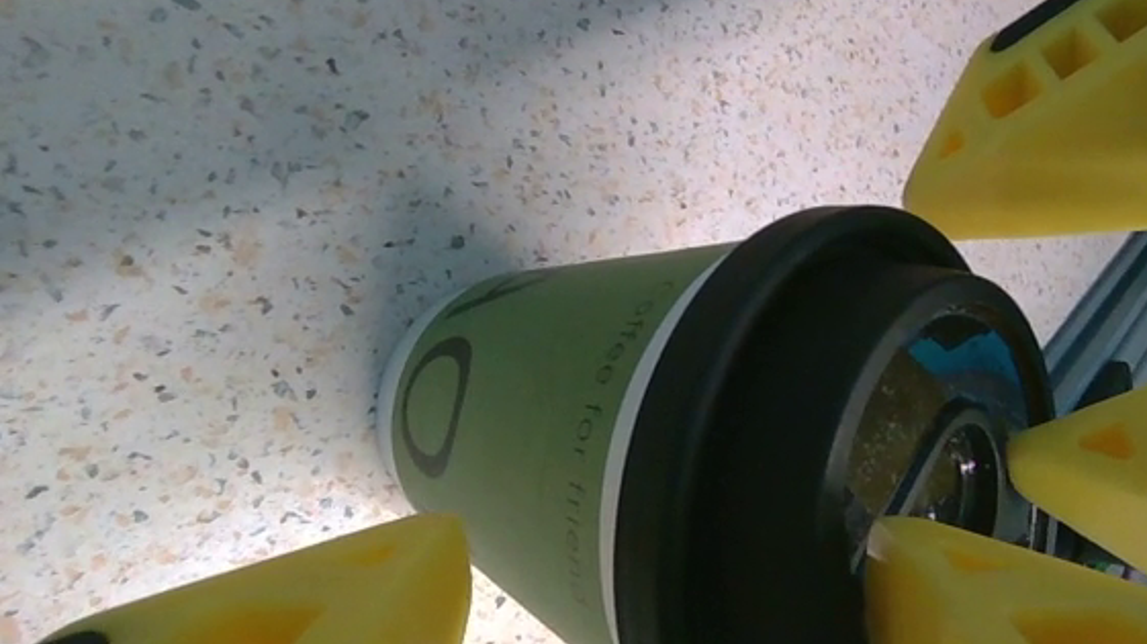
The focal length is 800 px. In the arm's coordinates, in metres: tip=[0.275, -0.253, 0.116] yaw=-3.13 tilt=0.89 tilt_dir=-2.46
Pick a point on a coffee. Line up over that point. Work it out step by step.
Coffee: at (551, 430)
Where the gripper would land: (664, 554)
Offset right in the picture ~ 0.000 m
Offset up in the picture ~ 0.012 m
Picture right, in the arm's axes = (cos(yaw), sin(yaw)) = (cos(-3.13), sin(-3.13)) = (-1.000, -0.012)
Picture up, in the arm's axes = (-sin(yaw), cos(yaw)) = (0.012, -1.000)
Move = offset right * picture right + offset up * picture up = 0.000 * (-1.000, -0.012) + 0.012 * (0.012, -1.000) = (0.000, -0.012) m
Target = tip + move = (0.275, -0.253) + (0.000, -0.012) = (0.275, -0.265) m
Length of the move = sqrt(0.000**2 + (-0.012)**2) = 0.012 m
Lined up already (within 0.02 m)? 0.012 < 0.02, so yes
